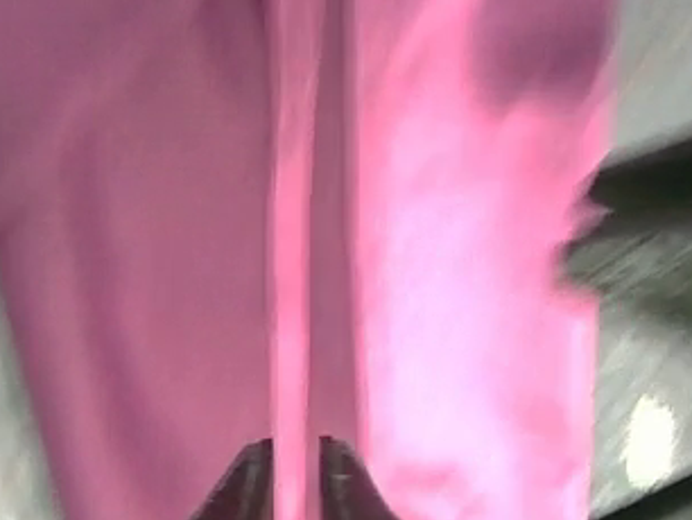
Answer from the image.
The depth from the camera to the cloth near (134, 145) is 18.8 cm.
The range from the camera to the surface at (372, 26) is 20.6 cm.
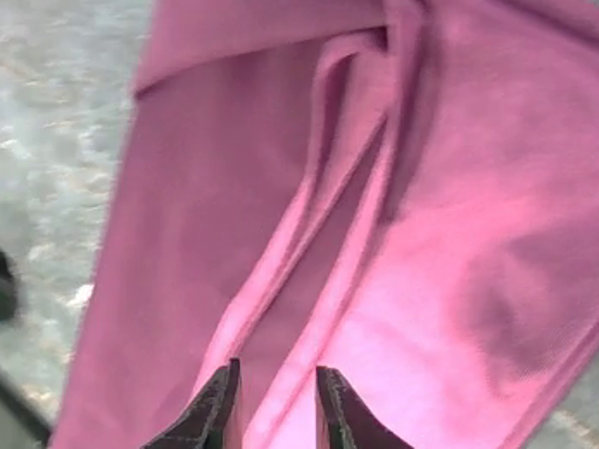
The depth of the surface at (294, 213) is 20.3 cm.
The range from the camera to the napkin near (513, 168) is 16.7 cm.
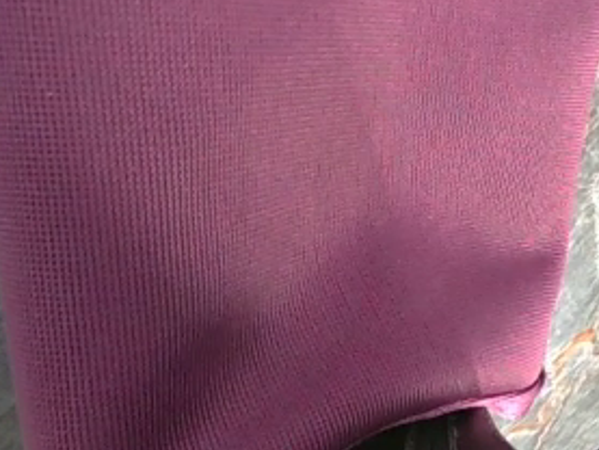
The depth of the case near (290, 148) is 10.7 cm.
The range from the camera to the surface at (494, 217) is 12.8 cm.
